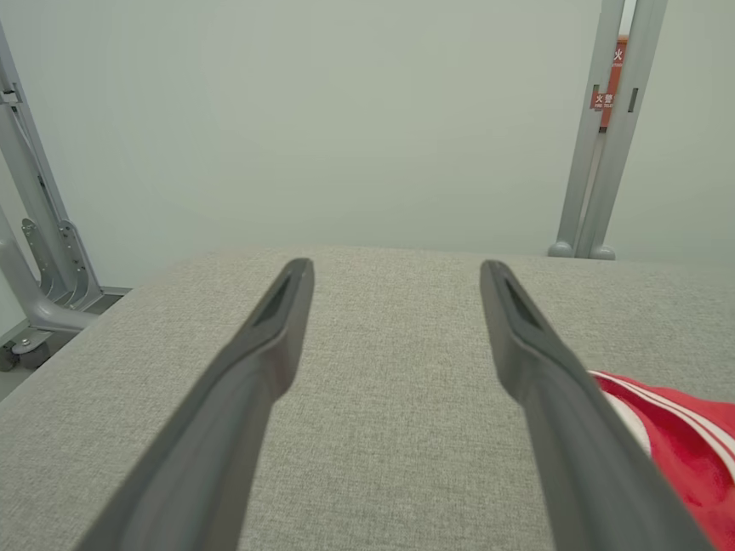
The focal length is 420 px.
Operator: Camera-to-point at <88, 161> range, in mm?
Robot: 791 millimetres.
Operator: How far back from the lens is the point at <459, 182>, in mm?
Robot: 690 millimetres.
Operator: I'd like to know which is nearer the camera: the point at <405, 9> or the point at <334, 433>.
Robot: The point at <334, 433>.
